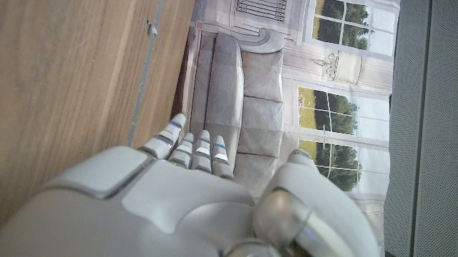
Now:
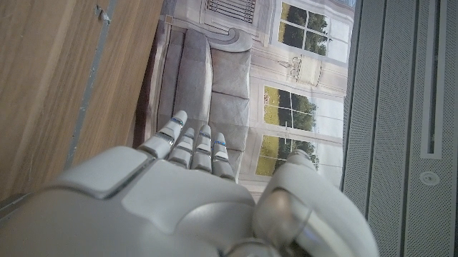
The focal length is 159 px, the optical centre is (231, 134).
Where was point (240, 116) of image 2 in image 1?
[273, 120]
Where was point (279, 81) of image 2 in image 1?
[314, 81]
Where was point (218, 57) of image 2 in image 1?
[249, 59]
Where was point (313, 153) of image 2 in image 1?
[356, 158]
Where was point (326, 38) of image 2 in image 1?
[367, 30]
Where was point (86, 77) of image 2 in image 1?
[137, 92]
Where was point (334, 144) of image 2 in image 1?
[379, 148]
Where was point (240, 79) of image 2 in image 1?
[272, 81]
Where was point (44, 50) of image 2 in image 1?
[108, 71]
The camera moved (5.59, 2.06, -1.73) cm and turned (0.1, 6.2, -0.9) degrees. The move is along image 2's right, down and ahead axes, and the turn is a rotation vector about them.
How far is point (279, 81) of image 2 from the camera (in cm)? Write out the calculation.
Same point in image 1: (314, 81)
Lens distortion: small
With the camera's turn undone = (314, 81) rotated by (-0.1, -6.2, 0.9) degrees = (294, 85)
Parallax in x = 294 − 279 = 15 px
Pixels from centre = 294 − 231 = 63 px
Depth = (focal length × move right − pixels from centre × move ahead) / parallax = (159 × 5.59 − 63 × (-1.73)) / 15 = (888.81 − (-108.99)) / 15 = 997.8 / 15 = 66.5 cm
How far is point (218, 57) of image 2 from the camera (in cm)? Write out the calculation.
Same point in image 1: (249, 59)
Lens distortion: small, but non-square pixels can throw off triangulation
Estimated depth ≈ 60.7 cm
